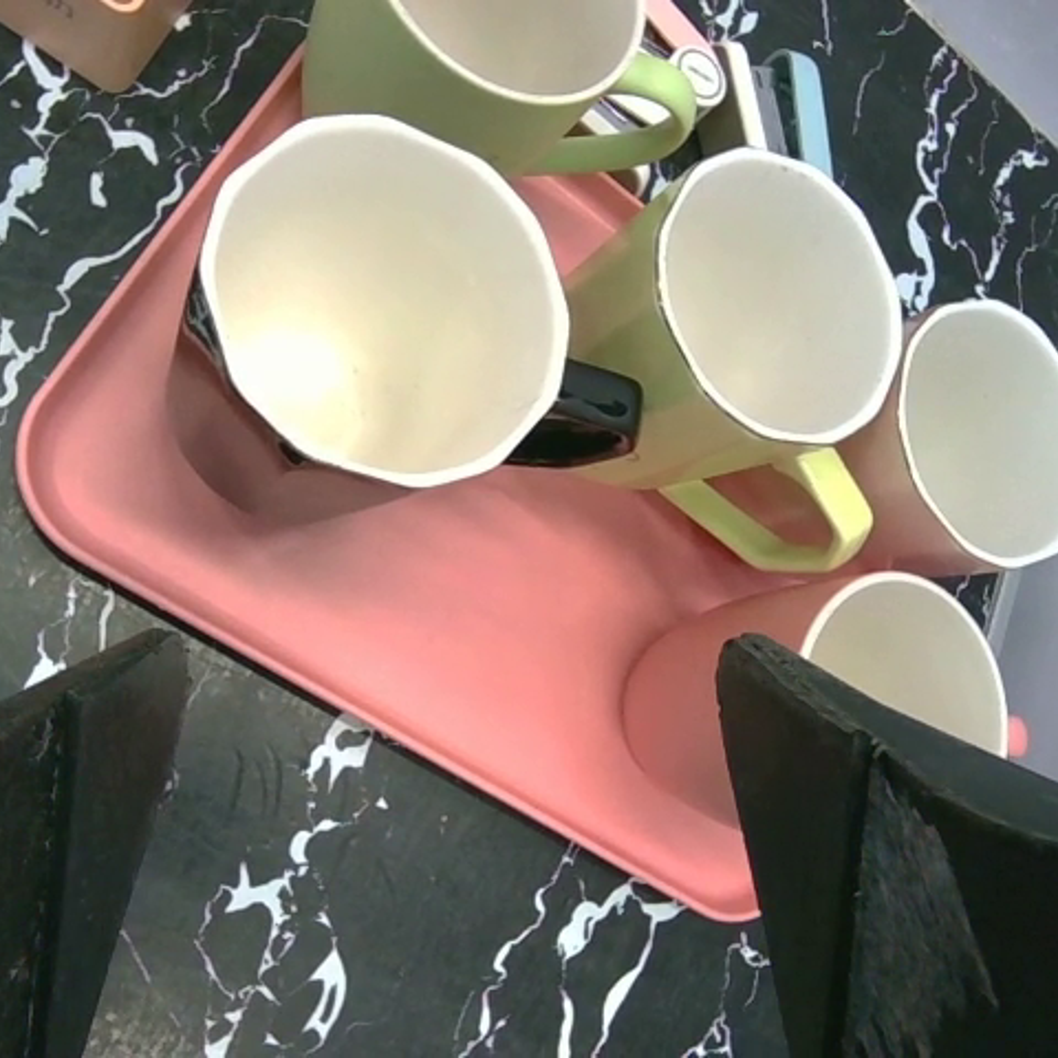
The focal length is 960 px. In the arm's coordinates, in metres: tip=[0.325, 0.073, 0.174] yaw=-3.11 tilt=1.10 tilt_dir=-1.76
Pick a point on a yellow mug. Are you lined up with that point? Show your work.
Yellow mug: at (737, 307)
Where the gripper would land if lowered straight down: (256, 685)
Error right in the image ≈ 0.120 m
Error up in the image ≈ 0.107 m
Image right, in the arm's axes = (cos(yaw), sin(yaw)) = (cos(-3.11), sin(-3.11)) = (-1.000, -0.032)
Image up, in the arm's axes = (-sin(yaw), cos(yaw)) = (0.032, -1.000)
Move = error right · image right + error up · image up = 0.120 · (-1.000, -0.032) + 0.107 · (0.032, -1.000) = (-0.117, -0.111) m
New position = tip + move = (0.325, 0.073) + (-0.117, -0.111) = (0.208, -0.038) m
Distance to move = √((-0.117)² + (-0.111)²) = 0.161 m
Lined up (within 0.02 m)? 0.161 ≥ 0.02, so no
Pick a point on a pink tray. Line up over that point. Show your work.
Pink tray: at (457, 611)
Where the gripper would land if lowered straight down: (256, 685)
Error right in the image ≈ 0.066 m
Error up in the image ≈ 0.025 m
Image right, in the arm's axes = (cos(yaw), sin(yaw)) = (cos(-3.11), sin(-3.11)) = (-1.000, -0.032)
Image up, in the arm's axes = (-sin(yaw), cos(yaw)) = (0.032, -1.000)
Move = error right · image right + error up · image up = 0.066 · (-1.000, -0.032) + 0.025 · (0.032, -1.000) = (-0.065, -0.027) m
New position = tip + move = (0.325, 0.073) + (-0.065, -0.027) = (0.260, 0.046) m
Distance to move = √((-0.065)² + (-0.027)²) = 0.070 m
Already lined up (within 0.02 m)? 0.070 ≥ 0.02, so no
